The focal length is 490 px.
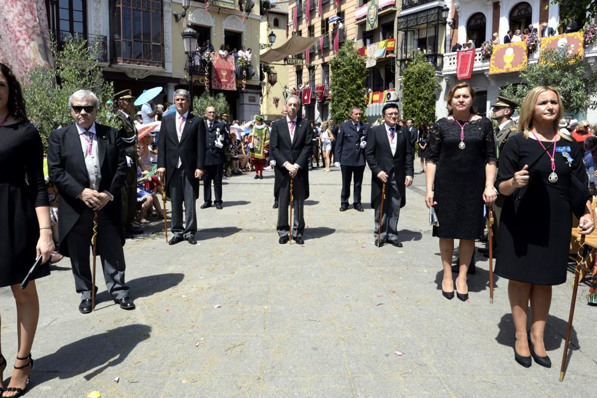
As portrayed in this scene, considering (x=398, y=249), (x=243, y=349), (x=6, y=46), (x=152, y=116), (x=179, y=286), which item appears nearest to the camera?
(x=243, y=349)

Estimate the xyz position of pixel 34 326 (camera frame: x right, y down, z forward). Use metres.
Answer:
(-1.71, 0.82, 3.15)

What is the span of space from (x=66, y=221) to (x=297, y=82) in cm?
4469

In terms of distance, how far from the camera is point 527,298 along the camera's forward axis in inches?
143

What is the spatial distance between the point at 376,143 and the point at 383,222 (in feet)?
4.01

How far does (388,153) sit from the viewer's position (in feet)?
24.0

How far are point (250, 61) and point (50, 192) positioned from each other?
76.4 ft

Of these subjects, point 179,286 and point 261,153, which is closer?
point 179,286

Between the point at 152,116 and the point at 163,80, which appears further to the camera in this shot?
the point at 163,80

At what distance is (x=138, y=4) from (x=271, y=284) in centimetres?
2229

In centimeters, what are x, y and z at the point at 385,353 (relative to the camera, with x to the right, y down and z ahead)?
(64, 113, 367)

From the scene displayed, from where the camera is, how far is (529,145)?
348 centimetres

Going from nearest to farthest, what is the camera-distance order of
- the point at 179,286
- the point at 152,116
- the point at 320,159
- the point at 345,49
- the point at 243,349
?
the point at 243,349 → the point at 179,286 → the point at 152,116 → the point at 320,159 → the point at 345,49

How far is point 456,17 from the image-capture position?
27.7 meters

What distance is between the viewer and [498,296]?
5016 millimetres

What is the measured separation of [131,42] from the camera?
23.3 metres

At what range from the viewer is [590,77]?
67.4 feet

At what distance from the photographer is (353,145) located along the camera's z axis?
32.4 ft

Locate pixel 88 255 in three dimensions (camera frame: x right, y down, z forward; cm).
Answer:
(-194, 52, 448)

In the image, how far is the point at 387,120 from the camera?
7.44 metres

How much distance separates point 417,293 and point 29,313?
3.49 metres

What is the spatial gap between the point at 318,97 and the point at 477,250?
3665cm

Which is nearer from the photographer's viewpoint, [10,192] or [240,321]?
[10,192]
